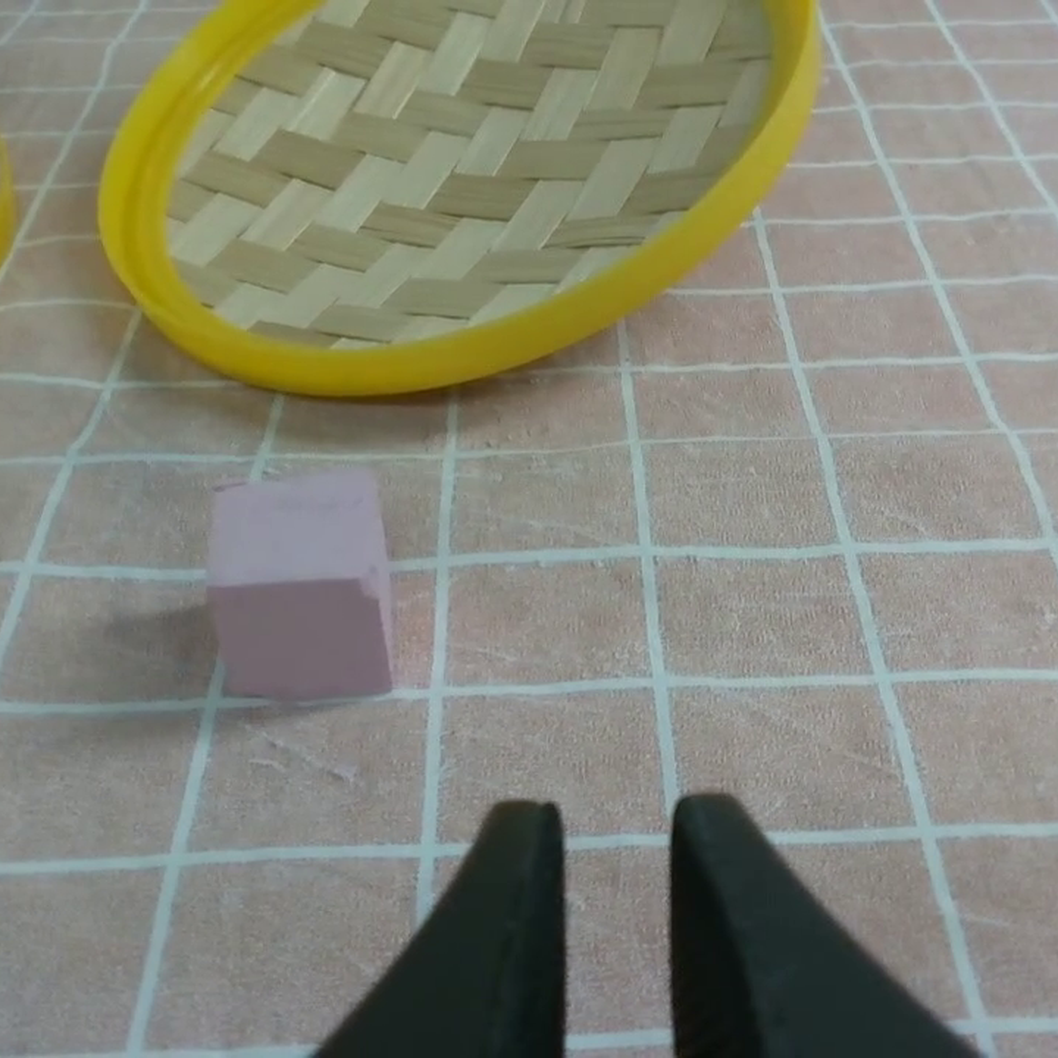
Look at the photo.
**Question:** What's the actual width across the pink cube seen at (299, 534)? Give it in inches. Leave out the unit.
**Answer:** 1.4

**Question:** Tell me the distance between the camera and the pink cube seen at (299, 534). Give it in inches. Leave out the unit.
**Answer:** 10.8

